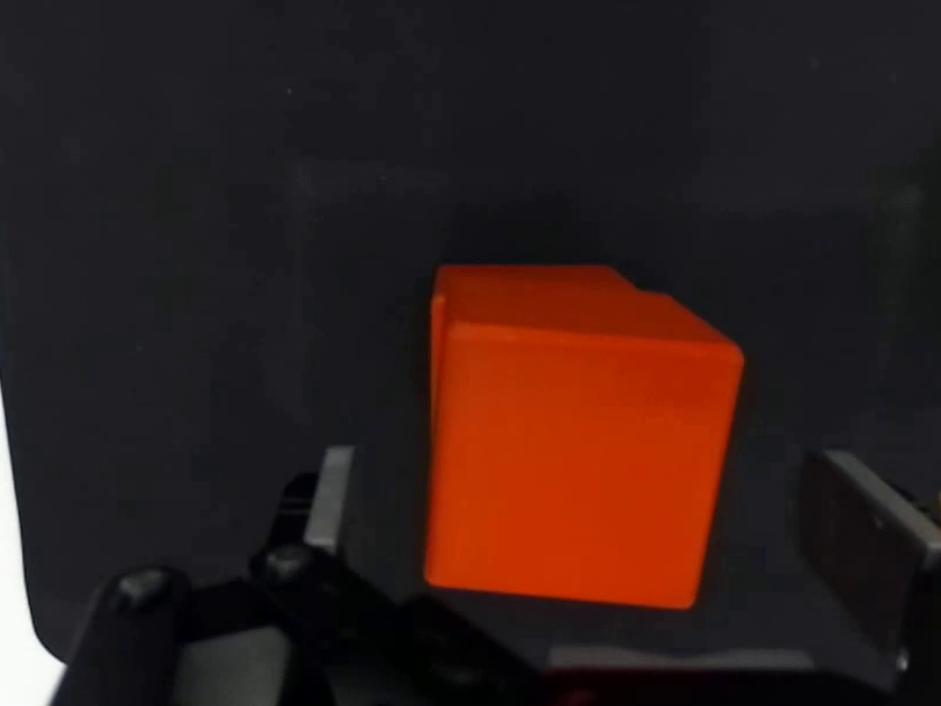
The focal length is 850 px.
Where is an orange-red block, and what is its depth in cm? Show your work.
Pixel: (584, 371)
Edges: (431, 419), (725, 444)
Apparent size = √((725 - 431)² + (444 - 419)²) = 295 px
Physical size ≈ 5.2 cm
Distance from the camera = focal length · physical size / apparent size = 850 · 5.2 / 295 = 15.0 cm
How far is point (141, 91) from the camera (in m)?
0.241
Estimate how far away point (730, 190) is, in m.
0.243
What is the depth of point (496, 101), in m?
0.238
